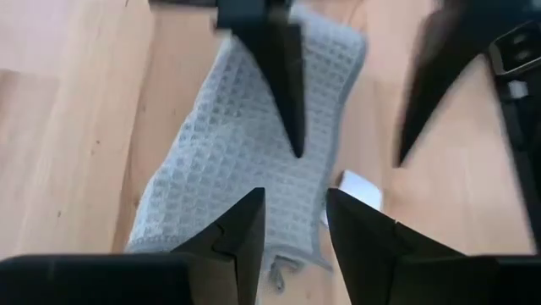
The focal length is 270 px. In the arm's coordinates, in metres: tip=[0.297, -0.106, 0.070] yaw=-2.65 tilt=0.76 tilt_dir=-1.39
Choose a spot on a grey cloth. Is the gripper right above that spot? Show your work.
Grey cloth: at (230, 157)
Where the gripper would land: (256, 224)
Offset right in the image ≈ -0.023 m
Offset up in the image ≈ 0.031 m
Image right, in the arm's axes = (cos(yaw), sin(yaw)) = (cos(-2.65), sin(-2.65)) = (-0.882, -0.472)
Image up, in the arm's axes = (-sin(yaw), cos(yaw)) = (0.472, -0.882)
Move = offset right × image right + offset up × image up = -0.023 × (-0.882, -0.472) + 0.031 × (0.472, -0.882) = (0.035, -0.016) m
Target = tip + move = (0.297, -0.106) + (0.035, -0.016) = (0.332, -0.122) m
Distance to move = √(0.035² + (-0.016)²) = 0.038 m
Lined up (within 0.02 m)? 0.038 ≥ 0.02, so no
